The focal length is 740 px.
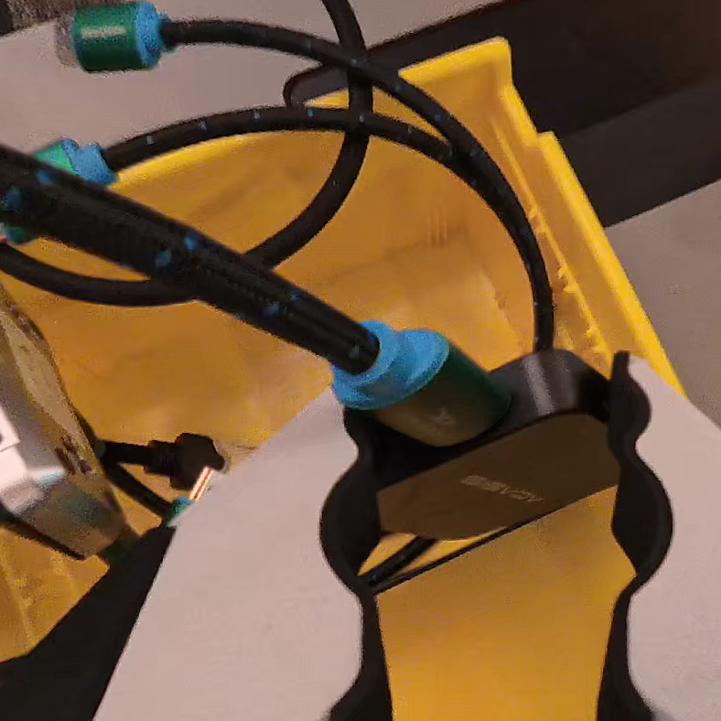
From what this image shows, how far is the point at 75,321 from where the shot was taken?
28.9 cm

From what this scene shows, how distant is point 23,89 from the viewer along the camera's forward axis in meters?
0.373

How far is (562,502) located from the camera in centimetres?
16.8

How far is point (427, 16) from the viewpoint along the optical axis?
368 mm

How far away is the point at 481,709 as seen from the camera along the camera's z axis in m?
0.283

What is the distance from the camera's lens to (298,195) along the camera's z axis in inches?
10.67

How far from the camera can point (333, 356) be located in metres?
0.100

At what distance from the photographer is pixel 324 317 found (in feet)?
0.314
